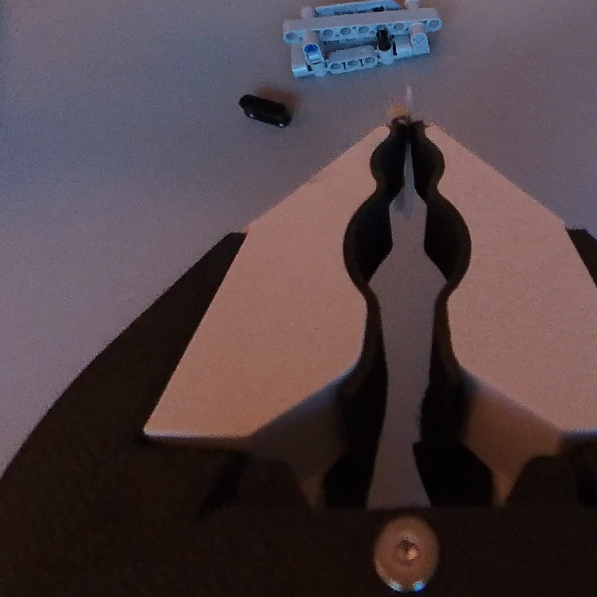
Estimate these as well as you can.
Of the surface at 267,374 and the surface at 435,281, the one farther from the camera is the surface at 435,281.
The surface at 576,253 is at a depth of 8.3 cm.
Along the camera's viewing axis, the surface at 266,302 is 8.7 cm out.
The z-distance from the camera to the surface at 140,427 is 7.6 cm.
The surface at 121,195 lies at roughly 25.1 cm from the camera.
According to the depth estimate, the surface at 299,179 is 22.7 cm from the camera.
